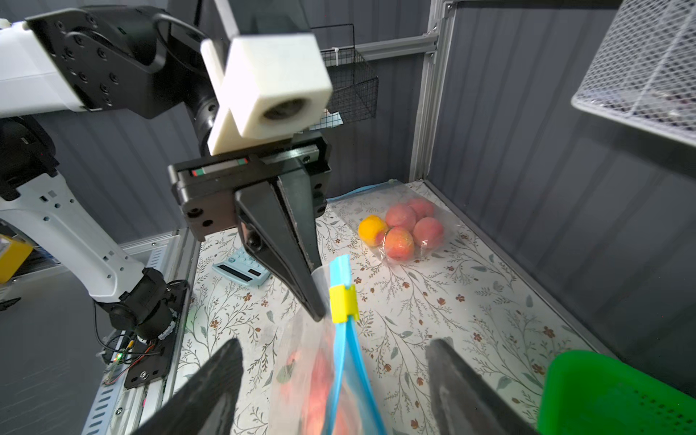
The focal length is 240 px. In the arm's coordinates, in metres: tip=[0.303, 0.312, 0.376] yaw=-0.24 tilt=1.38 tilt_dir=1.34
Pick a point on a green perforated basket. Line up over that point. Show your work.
Green perforated basket: at (600, 397)
Going straight down, the gripper lands at: (339, 353)
Error right in the picture ≈ 0.329 m
Error up in the picture ≈ 0.075 m (measured in the arm's xy plane; from this camera angle, the point appears below the landing spot)
Picture right, in the arm's axes = (cos(yaw), sin(yaw)) = (cos(-0.24), sin(-0.24)) = (0.971, -0.238)
Picture up, in the arm's axes = (-sin(yaw), cos(yaw)) = (0.238, 0.971)
Move = error right · picture right + error up · picture up = 0.329 · (0.971, -0.238) + 0.075 · (0.238, 0.971) = (0.337, -0.005) m
New position = tip + move = (0.303, 0.312) + (0.337, -0.005) = (0.640, 0.307) m
Distance to move = √(0.337² + (-0.005)²) = 0.337 m
Lined up to begin with (within 0.02 m)? 0.337 ≥ 0.02, so no
